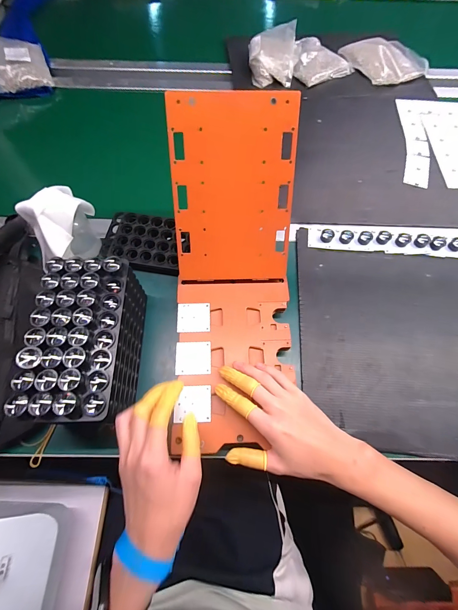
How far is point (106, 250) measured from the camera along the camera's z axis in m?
0.474

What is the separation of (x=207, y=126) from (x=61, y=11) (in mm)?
1070

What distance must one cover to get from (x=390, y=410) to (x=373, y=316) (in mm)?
136

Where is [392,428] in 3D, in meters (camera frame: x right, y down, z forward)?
(0.223, 0.168, 0.379)

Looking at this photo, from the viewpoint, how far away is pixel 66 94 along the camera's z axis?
0.683 m

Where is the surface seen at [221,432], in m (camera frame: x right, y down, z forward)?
(-0.009, 0.160, 0.351)

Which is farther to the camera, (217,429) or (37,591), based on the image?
(37,591)

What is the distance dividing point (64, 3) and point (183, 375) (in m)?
1.284

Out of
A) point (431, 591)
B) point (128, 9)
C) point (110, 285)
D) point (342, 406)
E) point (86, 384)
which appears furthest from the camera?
point (128, 9)

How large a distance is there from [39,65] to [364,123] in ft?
2.510

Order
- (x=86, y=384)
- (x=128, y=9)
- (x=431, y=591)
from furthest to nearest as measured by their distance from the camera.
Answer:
1. (x=128, y=9)
2. (x=431, y=591)
3. (x=86, y=384)

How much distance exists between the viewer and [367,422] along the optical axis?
38.1 centimetres

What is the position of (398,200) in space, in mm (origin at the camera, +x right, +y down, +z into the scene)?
(326, -201, 536)

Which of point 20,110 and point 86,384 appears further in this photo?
point 20,110

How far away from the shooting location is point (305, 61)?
0.696 metres

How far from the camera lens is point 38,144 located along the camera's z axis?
2.475ft

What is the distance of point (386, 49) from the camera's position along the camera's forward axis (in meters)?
0.689

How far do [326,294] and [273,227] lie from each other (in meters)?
0.144

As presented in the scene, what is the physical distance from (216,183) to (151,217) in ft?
0.545

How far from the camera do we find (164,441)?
279 mm

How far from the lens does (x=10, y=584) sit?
1.263ft

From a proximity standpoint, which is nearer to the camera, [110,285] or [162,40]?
[110,285]

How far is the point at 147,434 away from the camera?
0.922ft
